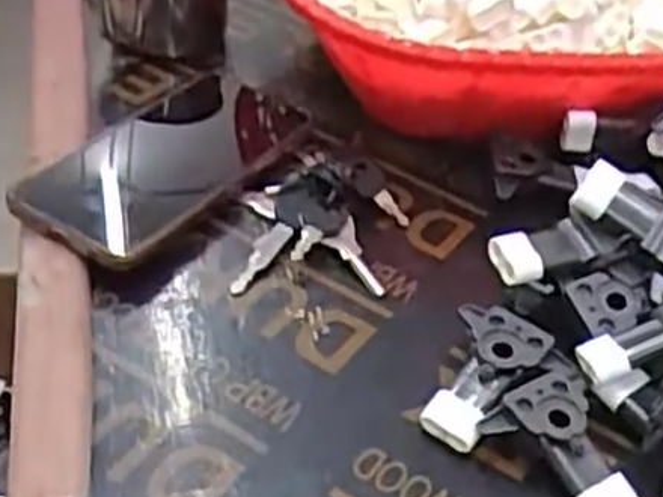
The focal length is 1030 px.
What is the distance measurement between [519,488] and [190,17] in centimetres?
36.4

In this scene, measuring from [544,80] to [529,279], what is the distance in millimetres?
120

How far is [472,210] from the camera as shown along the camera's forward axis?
1.860 feet

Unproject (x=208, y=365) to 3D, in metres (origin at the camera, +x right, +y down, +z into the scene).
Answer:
(-0.054, 0.051, 0.462)

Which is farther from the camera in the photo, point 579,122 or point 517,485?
point 579,122

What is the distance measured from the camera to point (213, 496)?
0.41m

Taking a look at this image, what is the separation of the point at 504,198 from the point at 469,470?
0.558 feet

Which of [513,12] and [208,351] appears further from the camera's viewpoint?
[513,12]

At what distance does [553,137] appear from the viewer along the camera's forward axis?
1.947 feet

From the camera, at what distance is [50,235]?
0.50 meters

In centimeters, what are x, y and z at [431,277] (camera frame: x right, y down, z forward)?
(5.0, 1.5, 51.5)

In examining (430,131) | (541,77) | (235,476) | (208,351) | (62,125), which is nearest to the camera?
(235,476)

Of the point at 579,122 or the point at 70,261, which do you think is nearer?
the point at 70,261

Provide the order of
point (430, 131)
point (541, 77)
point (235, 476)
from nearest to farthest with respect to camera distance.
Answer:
point (235, 476) < point (541, 77) < point (430, 131)

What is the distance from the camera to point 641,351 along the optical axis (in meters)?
0.44

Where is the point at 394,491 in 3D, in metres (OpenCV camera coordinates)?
(0.026, 0.099, 0.422)

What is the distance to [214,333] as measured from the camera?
47.4cm

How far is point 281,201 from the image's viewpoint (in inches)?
21.02

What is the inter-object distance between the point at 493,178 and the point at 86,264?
0.21 meters

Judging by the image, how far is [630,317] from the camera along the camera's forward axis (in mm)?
469

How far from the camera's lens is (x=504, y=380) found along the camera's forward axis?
0.44m

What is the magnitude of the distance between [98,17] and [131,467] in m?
0.33

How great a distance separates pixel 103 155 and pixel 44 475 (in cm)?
170.7
